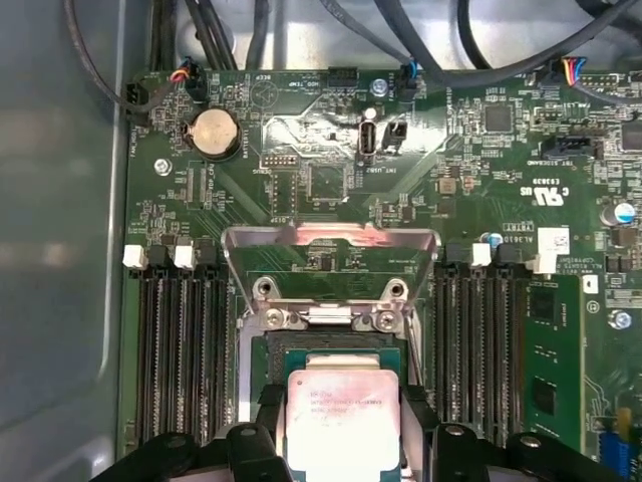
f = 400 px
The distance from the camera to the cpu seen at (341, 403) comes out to 15.0 cm.
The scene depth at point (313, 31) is 19.1 cm.
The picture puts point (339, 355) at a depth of 15.7 cm.
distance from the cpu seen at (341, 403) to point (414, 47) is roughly 13.3 cm
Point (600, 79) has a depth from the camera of 17.1 cm.
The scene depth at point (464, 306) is 16.4 cm.
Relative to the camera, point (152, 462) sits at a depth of 9.6 cm.
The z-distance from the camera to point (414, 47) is 14.2 cm.
